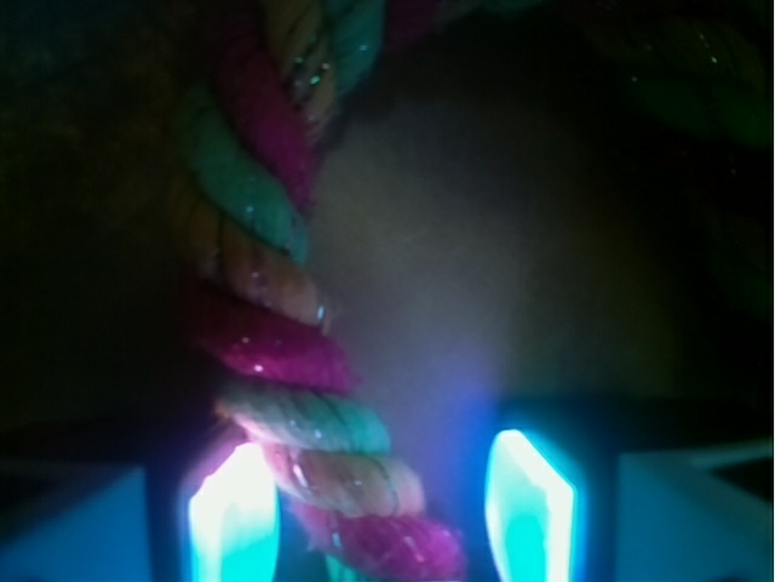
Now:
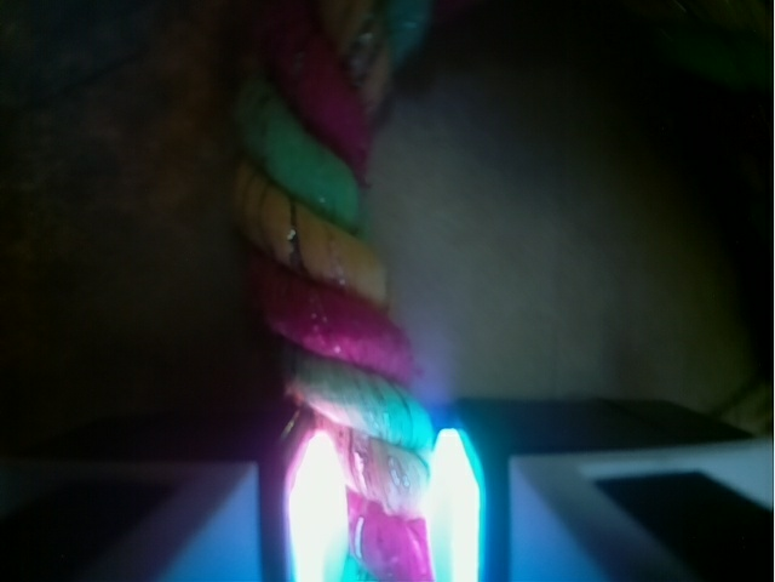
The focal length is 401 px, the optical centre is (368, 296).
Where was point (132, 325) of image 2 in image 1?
moved
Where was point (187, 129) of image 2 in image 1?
moved
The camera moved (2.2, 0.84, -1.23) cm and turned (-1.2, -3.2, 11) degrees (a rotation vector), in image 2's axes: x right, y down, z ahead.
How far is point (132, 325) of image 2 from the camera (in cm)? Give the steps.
Same point in image 1: it moved, so can't triangulate
Depth ≈ 6.6 cm
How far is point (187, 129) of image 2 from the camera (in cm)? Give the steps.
Same point in image 1: it moved, so can't triangulate
Depth ≈ 6.9 cm
